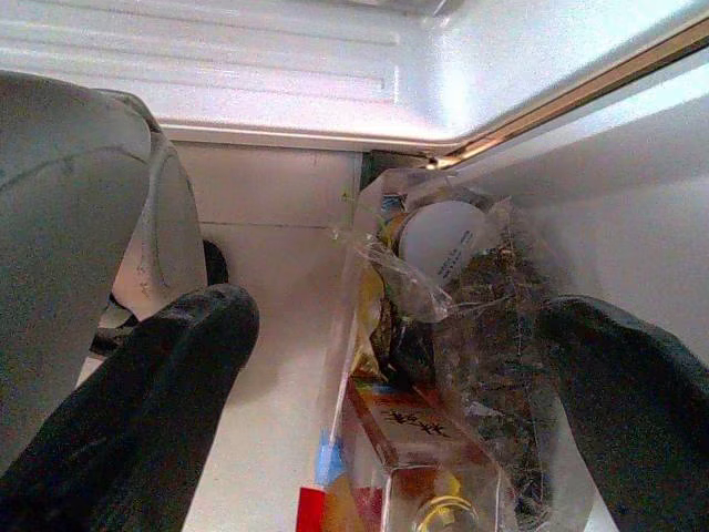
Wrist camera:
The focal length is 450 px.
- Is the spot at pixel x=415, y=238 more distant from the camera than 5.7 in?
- Yep.
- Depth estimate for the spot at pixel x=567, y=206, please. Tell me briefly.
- Looks like 11.1 in.
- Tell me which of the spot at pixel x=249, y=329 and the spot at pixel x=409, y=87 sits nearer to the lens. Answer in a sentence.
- The spot at pixel x=249, y=329 is nearer.
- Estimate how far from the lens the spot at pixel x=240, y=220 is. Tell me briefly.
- Roughly 21.9 in from the viewpoint.
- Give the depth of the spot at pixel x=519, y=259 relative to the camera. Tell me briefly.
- Maybe 11.1 in.
